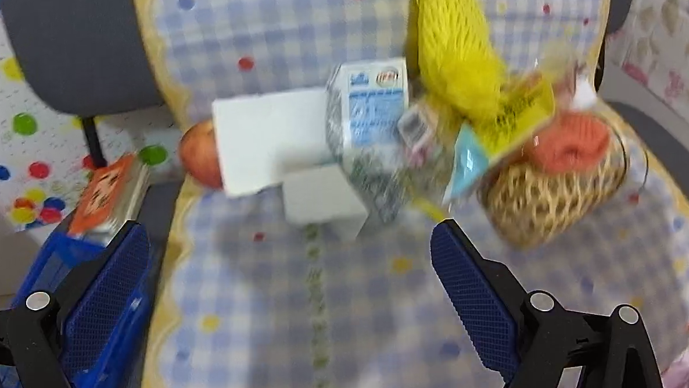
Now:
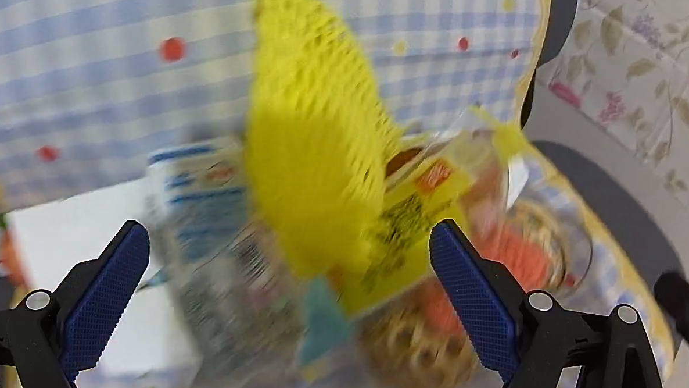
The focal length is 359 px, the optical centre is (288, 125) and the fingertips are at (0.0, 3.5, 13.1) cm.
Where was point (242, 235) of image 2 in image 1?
[407, 114]
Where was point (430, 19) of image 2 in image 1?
out of view
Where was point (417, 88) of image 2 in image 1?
[515, 41]
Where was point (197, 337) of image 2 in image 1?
[366, 196]
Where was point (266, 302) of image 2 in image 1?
[425, 156]
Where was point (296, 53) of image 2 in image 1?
out of view
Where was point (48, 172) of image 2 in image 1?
[239, 80]
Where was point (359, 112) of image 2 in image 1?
[484, 32]
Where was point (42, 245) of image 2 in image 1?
[236, 134]
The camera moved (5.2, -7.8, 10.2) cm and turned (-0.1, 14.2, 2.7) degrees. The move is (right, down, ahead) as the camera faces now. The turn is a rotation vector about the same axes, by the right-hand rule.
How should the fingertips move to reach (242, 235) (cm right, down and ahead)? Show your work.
In image 1: (407, 114)
Lens distortion: small
Corrected for the turn = (407, 114) rotated by (0.1, -14.2, -2.7) degrees = (313, 111)
Shift in y = 111 - 235 = -124 px
Pixels from centre = 111 - 125 = -14 px
Depth = (focal length * move down - pixels from centre * move ahead) / shift = (359 * (-7.8) - (-14) * 10.2) / (-124) = (-2800.2 - (-142.8)) / (-124) = -2657.4 / (-124) = 21.4 cm
Right of the camera ~ -2.9 cm
Down from the camera ~ 6.8 cm
From the fingertips = (right, down, depth) - fingertips = (-2.9, 6.8, 21.4) - (0.0, 3.5, 13.1) = (-2.9, 3.3, 8.3) cm
Between the fingers? no
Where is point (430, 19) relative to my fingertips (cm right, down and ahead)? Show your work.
In image 1: out of view, so can't triangulate
Depth by eye ~ 27.6 cm
Right of the camera ~ 11.9 cm
Down from the camera ~ -8.9 cm
From the fingertips = (right, down, depth) - fingertips = (11.9, -8.9, 27.6) - (0.0, 3.5, 13.1) = (11.9, -12.4, 14.5) cm
Between the fingers? no
